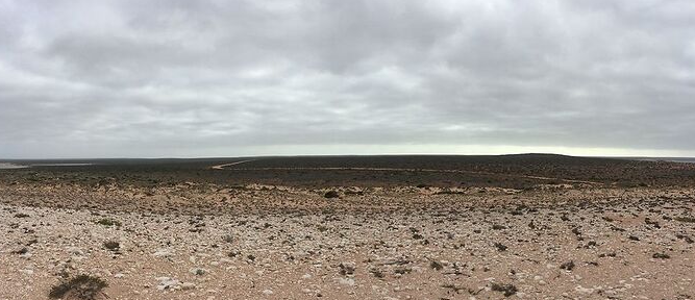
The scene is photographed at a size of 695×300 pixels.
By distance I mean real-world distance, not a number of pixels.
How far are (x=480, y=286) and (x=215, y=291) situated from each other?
6662 millimetres

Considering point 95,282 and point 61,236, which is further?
point 61,236

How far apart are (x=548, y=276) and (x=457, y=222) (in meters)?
10.5

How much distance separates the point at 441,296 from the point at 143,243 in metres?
10.0

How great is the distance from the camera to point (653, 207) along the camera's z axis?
28013 millimetres

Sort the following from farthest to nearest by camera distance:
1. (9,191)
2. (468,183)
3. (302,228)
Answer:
(468,183) → (9,191) → (302,228)

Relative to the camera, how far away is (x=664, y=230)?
19.6m

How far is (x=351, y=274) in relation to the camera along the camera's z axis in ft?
45.6

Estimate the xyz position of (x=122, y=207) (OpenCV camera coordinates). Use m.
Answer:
(-15.32, 3.94, 33.89)

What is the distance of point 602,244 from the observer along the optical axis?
668 inches

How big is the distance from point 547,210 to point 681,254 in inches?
520

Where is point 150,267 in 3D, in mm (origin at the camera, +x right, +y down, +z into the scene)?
(-5426, 3231, 13716)

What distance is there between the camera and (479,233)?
778 inches

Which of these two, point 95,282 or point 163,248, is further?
point 163,248

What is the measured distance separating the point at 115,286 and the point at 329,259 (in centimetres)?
615

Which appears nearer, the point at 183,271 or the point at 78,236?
the point at 183,271

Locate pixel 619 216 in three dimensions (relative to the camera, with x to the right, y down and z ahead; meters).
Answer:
(13.20, 3.22, 24.14)

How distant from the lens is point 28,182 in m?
59.1

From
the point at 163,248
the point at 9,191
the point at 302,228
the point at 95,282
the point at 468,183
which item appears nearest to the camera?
the point at 95,282

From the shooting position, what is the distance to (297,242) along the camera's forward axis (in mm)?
18158

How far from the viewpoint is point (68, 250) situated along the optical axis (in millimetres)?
14508

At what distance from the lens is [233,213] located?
31.4 metres

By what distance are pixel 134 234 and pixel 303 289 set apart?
8.47 m
